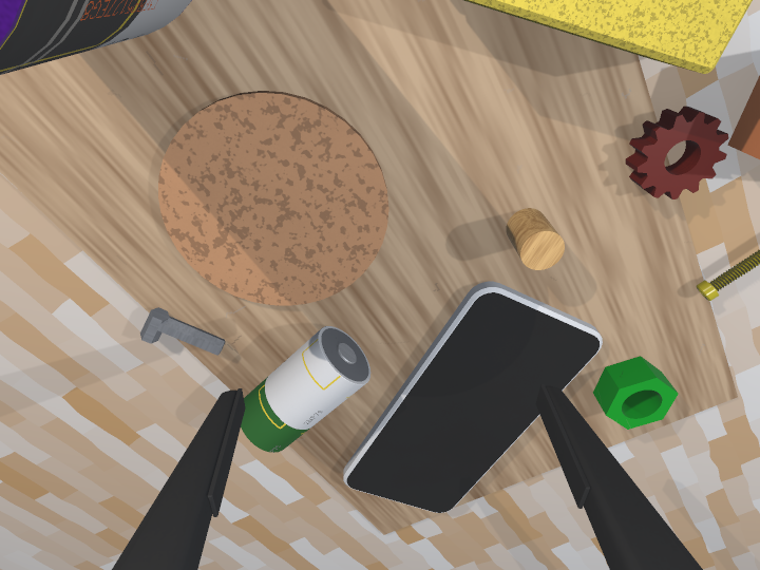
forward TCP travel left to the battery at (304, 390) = 0.056 metres
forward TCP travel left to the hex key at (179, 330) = 0.080 metres
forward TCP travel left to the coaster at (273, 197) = 0.084 metres
